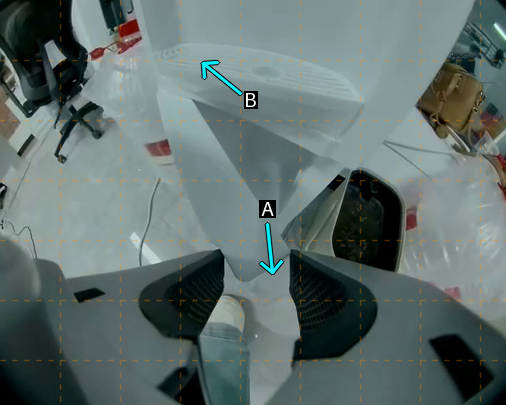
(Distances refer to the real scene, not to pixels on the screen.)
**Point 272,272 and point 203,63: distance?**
479 millimeters

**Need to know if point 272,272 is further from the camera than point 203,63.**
yes

